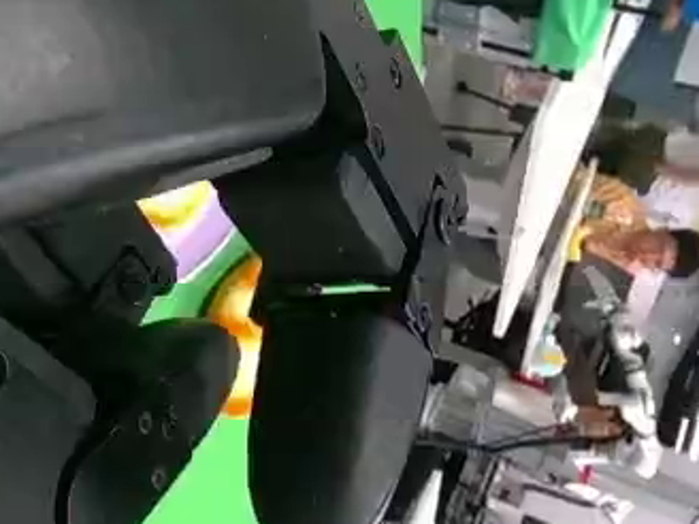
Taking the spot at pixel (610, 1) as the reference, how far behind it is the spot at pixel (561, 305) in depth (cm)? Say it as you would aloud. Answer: one hundred eighty-three centimetres
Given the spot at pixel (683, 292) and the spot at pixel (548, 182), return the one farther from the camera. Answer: the spot at pixel (683, 292)
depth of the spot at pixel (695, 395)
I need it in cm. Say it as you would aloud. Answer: five hundred sixty-nine centimetres
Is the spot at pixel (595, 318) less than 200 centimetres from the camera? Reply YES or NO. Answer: NO
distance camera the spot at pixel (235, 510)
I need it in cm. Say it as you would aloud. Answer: sixty-four centimetres
